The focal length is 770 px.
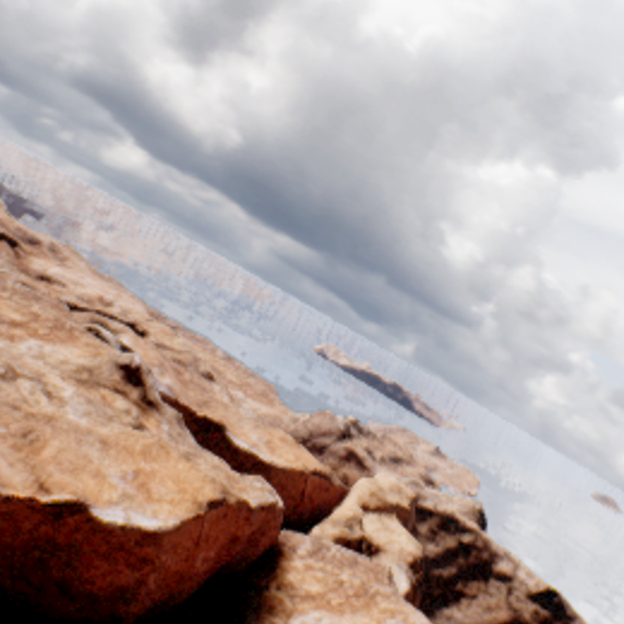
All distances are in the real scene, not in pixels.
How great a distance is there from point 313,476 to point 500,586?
23.4 metres

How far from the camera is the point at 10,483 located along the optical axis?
3559cm

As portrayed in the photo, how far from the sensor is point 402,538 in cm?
7402

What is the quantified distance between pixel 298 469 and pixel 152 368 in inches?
643

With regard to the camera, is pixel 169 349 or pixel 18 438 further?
pixel 169 349

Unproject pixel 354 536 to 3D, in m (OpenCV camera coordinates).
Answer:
(3.81, 18.96, 69.72)

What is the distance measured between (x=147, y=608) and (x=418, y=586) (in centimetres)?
3295

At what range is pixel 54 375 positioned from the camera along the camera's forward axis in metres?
53.0

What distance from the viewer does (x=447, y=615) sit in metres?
80.7

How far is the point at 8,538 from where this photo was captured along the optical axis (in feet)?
120

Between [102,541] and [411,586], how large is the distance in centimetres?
3982

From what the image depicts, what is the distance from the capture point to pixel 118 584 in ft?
132

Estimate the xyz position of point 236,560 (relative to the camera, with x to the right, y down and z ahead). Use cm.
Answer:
(-521, 1712, 5739)

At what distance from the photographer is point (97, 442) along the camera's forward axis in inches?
1752

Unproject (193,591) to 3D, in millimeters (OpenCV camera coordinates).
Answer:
(-7256, 16949, 50761)

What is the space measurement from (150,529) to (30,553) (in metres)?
5.42

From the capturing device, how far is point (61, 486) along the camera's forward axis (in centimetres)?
3697

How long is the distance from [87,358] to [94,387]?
421cm

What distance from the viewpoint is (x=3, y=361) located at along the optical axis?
45158 mm
